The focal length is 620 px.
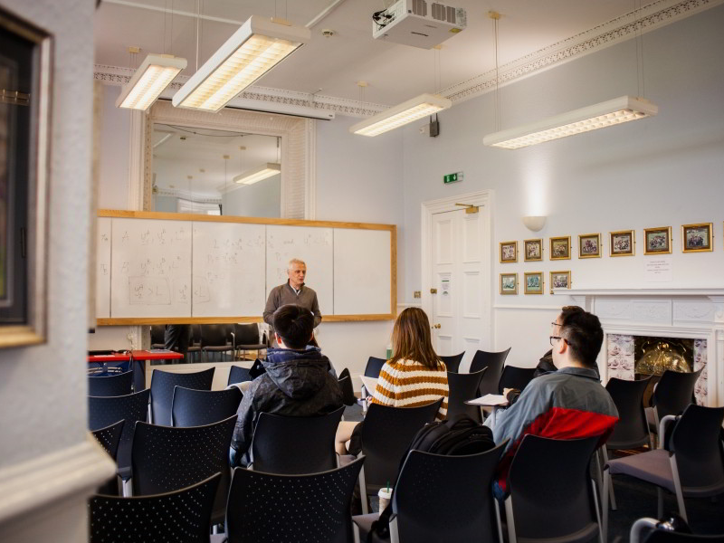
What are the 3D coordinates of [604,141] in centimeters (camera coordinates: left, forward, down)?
(-237, 603, -127)

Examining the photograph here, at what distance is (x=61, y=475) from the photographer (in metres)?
0.86

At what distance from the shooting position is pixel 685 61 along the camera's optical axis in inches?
212

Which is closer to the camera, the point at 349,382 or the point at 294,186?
the point at 349,382

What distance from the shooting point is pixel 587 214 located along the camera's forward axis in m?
6.18

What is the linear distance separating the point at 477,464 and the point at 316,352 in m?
1.10

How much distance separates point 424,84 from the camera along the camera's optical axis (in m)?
7.53

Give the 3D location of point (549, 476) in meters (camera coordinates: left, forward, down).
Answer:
(-0.70, 2.29, 0.76)

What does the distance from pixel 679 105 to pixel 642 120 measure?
36 cm

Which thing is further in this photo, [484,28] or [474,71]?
[474,71]

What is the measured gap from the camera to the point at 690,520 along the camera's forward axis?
3.54 meters

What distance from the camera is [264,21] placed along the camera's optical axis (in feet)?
12.7

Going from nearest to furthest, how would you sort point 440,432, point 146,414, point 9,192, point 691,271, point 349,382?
point 9,192
point 440,432
point 146,414
point 349,382
point 691,271

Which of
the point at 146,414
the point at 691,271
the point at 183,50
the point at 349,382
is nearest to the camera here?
the point at 146,414

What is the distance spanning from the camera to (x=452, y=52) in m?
6.51

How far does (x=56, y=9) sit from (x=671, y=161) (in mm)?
5621

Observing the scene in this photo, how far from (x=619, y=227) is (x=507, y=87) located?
87.2 inches

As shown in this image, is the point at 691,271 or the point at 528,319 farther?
the point at 528,319

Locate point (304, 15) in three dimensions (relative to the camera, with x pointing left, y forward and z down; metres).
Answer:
(0.53, 5.65, -2.35)

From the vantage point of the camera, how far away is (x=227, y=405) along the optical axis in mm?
3229

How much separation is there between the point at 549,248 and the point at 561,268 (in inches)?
10.2

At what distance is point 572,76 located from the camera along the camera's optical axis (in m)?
6.33

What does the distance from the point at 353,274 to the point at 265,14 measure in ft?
11.4
